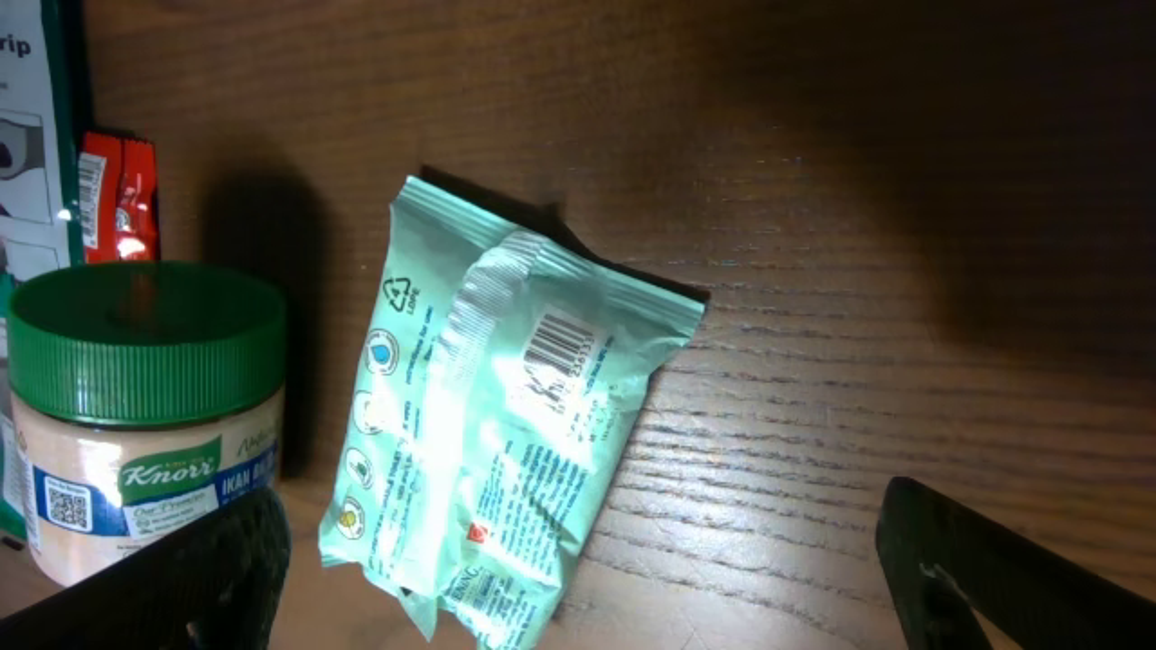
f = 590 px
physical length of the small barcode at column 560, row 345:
20 mm
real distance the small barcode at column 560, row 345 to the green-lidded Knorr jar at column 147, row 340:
105 mm
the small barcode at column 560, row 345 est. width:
14 mm
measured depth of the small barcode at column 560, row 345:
140 mm
